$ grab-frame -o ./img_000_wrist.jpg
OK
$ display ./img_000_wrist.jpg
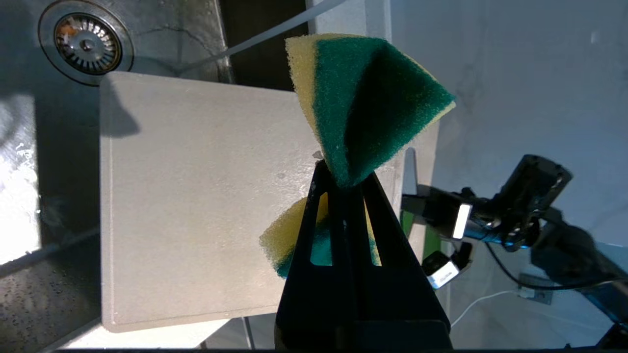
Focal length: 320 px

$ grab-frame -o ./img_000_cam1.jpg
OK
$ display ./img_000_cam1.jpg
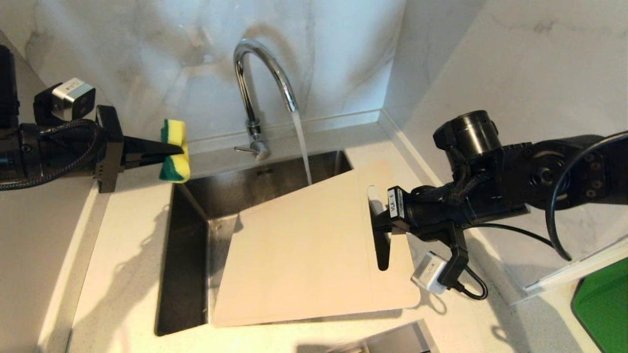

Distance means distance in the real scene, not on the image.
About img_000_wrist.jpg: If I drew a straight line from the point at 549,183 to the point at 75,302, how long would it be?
Just about 56.4 cm.
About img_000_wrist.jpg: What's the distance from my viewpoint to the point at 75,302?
Around 34.9 cm.
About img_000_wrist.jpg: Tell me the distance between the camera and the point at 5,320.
The depth is 32.9 cm.
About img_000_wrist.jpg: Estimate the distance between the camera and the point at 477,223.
Depth: 39.8 cm.
